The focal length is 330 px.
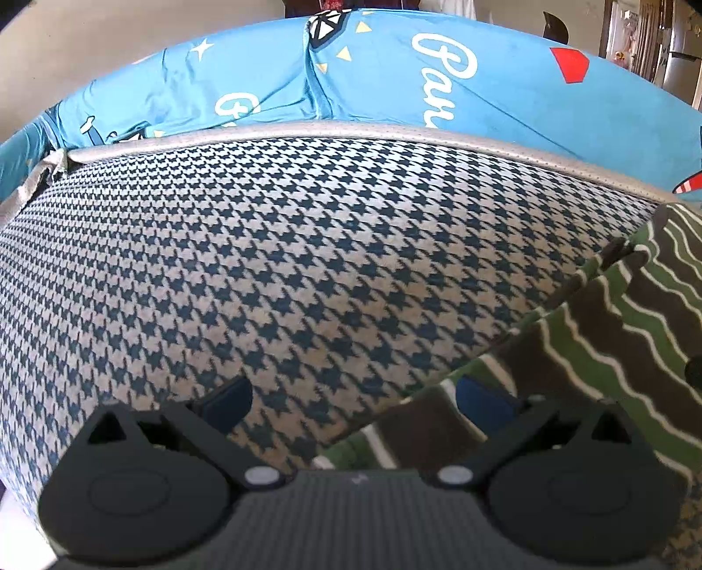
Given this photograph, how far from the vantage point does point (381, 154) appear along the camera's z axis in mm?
337

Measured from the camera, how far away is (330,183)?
304 mm

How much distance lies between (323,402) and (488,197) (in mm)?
238

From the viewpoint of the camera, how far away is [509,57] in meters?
0.292

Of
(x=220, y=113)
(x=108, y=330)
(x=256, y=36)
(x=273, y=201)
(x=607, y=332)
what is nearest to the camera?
(x=607, y=332)

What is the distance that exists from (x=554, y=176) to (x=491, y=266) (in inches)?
7.92

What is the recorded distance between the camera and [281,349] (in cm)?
19.8

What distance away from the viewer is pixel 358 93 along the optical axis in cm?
36.2

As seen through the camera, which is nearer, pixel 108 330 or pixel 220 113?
pixel 108 330

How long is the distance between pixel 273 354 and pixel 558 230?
262mm

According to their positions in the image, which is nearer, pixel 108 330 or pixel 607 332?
pixel 607 332

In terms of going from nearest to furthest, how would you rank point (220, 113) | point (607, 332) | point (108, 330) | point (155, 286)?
point (607, 332) < point (108, 330) < point (155, 286) < point (220, 113)

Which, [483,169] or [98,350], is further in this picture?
[483,169]

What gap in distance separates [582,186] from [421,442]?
1.167ft

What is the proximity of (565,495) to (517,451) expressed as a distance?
2.0 centimetres

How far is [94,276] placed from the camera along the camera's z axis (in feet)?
0.832

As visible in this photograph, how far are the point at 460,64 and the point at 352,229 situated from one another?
277 mm

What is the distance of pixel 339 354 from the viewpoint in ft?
0.642

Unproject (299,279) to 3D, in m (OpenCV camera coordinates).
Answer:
(-0.042, -0.016, 0.233)

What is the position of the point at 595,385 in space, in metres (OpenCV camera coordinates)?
(0.146, 0.051, 0.159)

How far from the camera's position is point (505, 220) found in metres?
0.263

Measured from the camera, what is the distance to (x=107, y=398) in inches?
6.75

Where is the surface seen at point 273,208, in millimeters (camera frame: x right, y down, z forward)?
(-79, -87, 287)
